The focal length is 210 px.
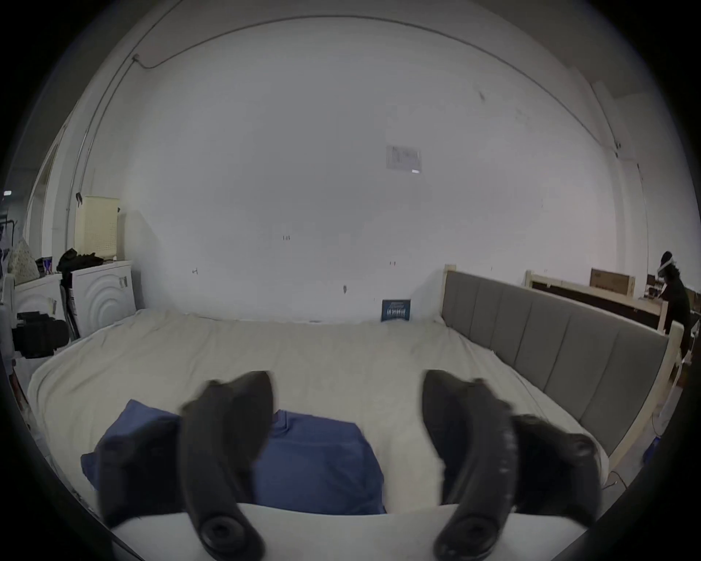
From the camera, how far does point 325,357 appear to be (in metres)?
0.735

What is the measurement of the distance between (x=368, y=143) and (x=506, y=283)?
1.040m

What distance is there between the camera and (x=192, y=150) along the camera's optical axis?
951 mm

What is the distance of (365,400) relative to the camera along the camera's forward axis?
0.504 meters

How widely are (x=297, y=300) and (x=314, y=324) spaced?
0.195 meters

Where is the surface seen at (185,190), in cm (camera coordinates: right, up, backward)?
(-109.5, 59.7, -100.0)

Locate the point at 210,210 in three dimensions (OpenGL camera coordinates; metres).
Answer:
(-0.868, 0.433, -1.046)

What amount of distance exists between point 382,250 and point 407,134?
771 millimetres

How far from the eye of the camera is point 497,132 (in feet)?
3.546

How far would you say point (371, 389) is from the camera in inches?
21.77

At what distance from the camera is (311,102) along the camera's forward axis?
97.1 cm

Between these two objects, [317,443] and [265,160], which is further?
[265,160]

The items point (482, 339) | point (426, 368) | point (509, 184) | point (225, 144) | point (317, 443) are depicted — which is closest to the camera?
point (317, 443)

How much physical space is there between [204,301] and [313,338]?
834mm

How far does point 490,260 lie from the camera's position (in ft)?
4.049

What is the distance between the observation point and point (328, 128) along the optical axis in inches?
40.10

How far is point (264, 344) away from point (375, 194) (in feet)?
3.161

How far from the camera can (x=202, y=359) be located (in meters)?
0.595

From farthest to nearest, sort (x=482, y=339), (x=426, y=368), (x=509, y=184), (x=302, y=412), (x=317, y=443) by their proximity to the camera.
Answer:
(x=509, y=184)
(x=482, y=339)
(x=426, y=368)
(x=302, y=412)
(x=317, y=443)

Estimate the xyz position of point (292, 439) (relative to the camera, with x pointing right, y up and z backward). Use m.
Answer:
(-0.124, -0.341, -0.349)

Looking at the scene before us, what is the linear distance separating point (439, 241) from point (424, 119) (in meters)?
0.837

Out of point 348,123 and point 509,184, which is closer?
point 348,123

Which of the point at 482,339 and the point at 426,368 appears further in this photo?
the point at 482,339
